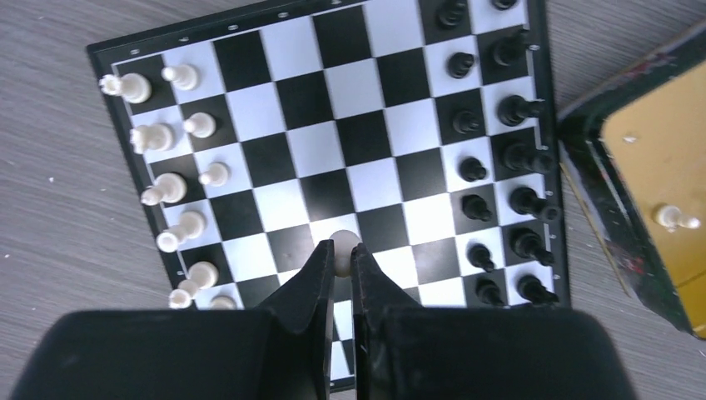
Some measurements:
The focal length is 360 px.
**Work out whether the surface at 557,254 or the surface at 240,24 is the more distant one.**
The surface at 557,254.

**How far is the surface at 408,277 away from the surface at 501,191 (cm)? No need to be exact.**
About 9 cm.

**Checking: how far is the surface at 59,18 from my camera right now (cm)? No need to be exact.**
About 23 cm.

